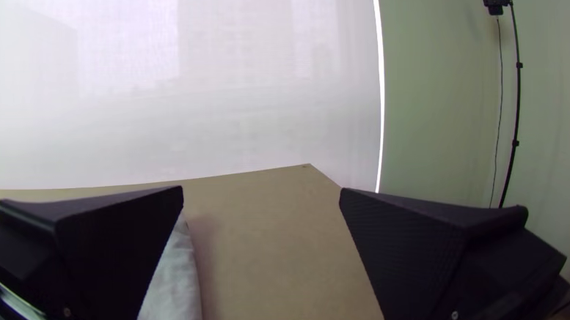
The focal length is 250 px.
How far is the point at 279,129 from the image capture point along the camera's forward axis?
0.62m

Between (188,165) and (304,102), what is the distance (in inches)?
12.77

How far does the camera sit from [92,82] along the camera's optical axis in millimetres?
432

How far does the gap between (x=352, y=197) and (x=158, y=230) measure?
0.258ft

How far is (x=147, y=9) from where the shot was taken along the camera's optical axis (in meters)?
0.43

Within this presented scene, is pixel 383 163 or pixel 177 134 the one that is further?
pixel 383 163

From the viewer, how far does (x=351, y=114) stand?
0.68 meters

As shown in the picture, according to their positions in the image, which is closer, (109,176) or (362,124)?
(109,176)

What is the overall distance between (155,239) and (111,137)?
53.5cm

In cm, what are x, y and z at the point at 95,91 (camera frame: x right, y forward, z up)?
(-43.2, 44.0, 14.5)

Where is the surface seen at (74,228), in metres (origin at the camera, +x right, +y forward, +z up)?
(-0.048, 0.042, -0.018)

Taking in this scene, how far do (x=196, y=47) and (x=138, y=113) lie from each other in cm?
20.2

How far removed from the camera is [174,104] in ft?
1.69

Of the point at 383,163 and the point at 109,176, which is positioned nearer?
the point at 109,176

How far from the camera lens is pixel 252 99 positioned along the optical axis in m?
0.57

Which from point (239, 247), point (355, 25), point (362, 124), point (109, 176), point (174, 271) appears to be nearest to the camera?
point (174, 271)

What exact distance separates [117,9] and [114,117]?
25.7 cm

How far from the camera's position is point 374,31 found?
63.7 cm

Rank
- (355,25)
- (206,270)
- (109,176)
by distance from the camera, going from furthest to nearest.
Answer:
(355,25), (109,176), (206,270)

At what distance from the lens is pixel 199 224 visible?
0.36 m

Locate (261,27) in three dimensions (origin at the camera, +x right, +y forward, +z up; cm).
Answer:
(-5.1, 53.2, 31.1)

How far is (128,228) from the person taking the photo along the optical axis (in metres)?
0.07

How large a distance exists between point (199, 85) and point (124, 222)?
515mm
